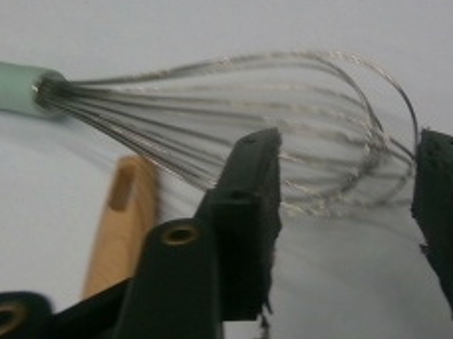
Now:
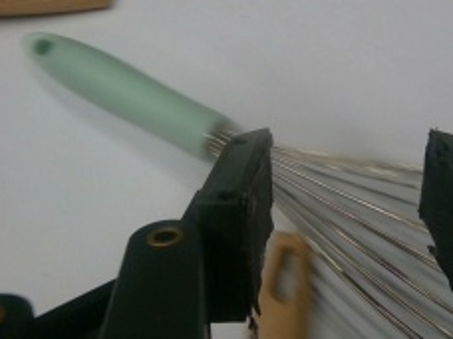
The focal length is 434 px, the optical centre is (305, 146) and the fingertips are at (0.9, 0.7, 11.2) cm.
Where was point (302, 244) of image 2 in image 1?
[146, 164]
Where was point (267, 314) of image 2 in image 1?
[106, 221]
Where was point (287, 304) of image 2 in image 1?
[126, 211]
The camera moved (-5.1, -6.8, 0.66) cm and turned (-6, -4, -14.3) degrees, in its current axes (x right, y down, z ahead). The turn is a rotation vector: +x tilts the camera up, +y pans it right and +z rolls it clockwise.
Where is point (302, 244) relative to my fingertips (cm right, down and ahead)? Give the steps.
In image 1: (146, 164)
Lens distortion: small
Corrected for the turn = (146, 164) rotated by (6, 4, 14.3) degrees = (185, 84)
Shift in y = 84 - 244 = -160 px
Pixels from centre = 84 - 146 = -62 px
Depth = (focal length × move down - pixels from centre × move ahead) / shift = (434 × (-6.8) - (-62) × 0.66) / (-160) = (-2951.2 - (-40.92)) / (-160) = -2910.28 / (-160) = 18.2 cm
Right of the camera = (x - centre x) × depth / focal length = (302 - 305) × 18.2 / 434 = -0.1 cm
Down from the camera = (y - centre y) × depth / focal length = (244 - 146) × 18.2 / 434 = 4.1 cm
From the fingertips = (right, down, depth) - fingertips = (-0.1, 4.1, 18.2) - (0.9, 0.7, 11.2) = (-1.0, 3.4, 7.0) cm
Would the fingertips close on that exact spot? no
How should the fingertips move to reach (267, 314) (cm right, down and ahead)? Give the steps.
In image 1: (106, 221)
Lens distortion: small
Corrected for the turn = (106, 221) rotated by (6, 4, 14.3) degrees = (136, 128)
Shift in y = 128 - 314 = -186 px
Pixels from centre = 128 - 146 = -18 px
Depth = (focal length × move down - pixels from centre × move ahead) / shift = (434 × (-6.8) - (-18) × 0.66) / (-186) = (-2951.2 - (-11.88)) / (-186) = -2939.32 / (-186) = 15.8 cm
Right of the camera = (x - centre x) × depth / focal length = (267 - 305) × 15.8 / 434 = -1.4 cm
Down from the camera = (y - centre y) × depth / focal length = (314 - 146) × 15.8 / 434 = 6.1 cm
From the fingertips = (right, down, depth) - fingertips = (-1.4, 6.1, 15.8) - (0.9, 0.7, 11.2) = (-2.3, 5.4, 4.6) cm
Would the fingertips close on that exact spot? no
